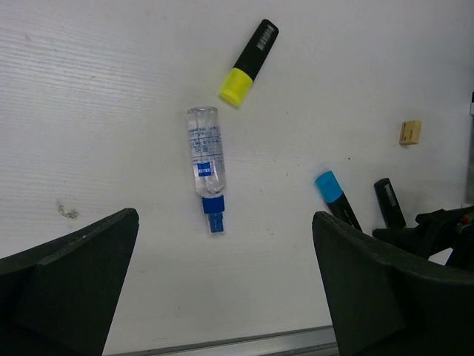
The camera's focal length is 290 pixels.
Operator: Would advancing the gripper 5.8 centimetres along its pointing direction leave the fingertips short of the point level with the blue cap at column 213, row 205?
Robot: yes
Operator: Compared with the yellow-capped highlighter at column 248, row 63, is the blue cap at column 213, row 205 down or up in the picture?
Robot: down
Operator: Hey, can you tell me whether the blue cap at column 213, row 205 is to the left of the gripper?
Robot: yes
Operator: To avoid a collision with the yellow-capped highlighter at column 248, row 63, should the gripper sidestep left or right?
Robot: left
